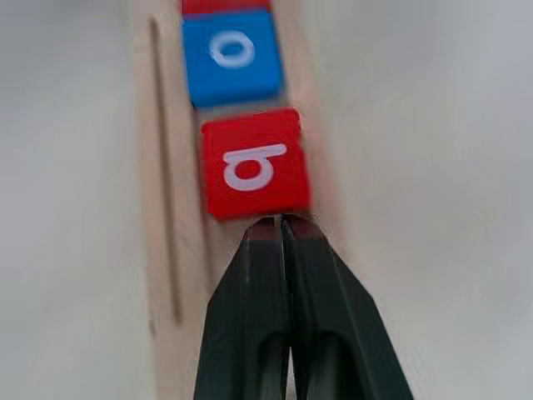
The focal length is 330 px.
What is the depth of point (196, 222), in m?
0.103
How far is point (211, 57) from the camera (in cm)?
10.5
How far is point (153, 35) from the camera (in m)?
0.114
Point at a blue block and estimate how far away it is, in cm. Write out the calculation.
Pixel: (231, 56)
Edge pixels: (186, 63), (278, 51)
Size in the image = sqrt((278 - 186)^2 + (63 - 51)^2) = 93 px
True size: about 3.0 cm
Distance = focal length * true size / size in the image = 330 * 3.0 / 93 = 10.6 cm
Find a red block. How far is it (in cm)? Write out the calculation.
Pixel: (254, 158)
Edge pixels: (204, 169), (304, 158)
Size in the image = sqrt((304 - 204)^2 + (169 - 158)^2) = 101 px
True size: about 3.0 cm
Distance = focal length * true size / size in the image = 330 * 3.0 / 101 = 9.8 cm
